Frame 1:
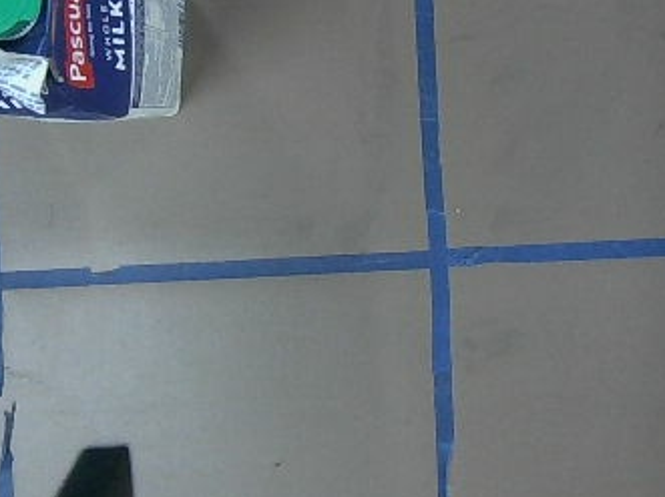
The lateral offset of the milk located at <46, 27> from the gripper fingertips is 11.2 cm to the left.
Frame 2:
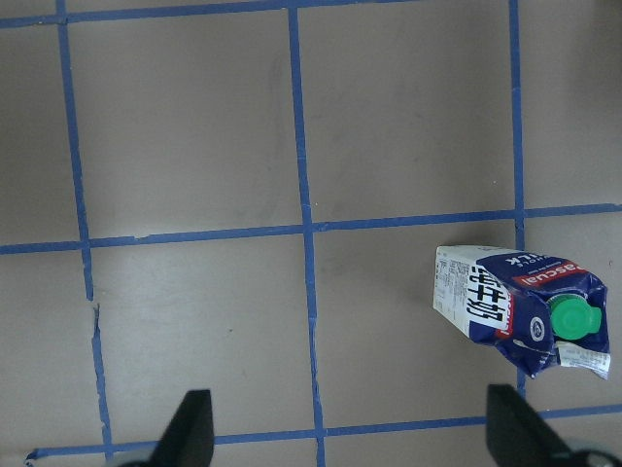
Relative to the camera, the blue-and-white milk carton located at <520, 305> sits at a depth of 35.5 cm.
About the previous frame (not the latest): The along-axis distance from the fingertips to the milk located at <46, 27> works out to 16.5 cm.
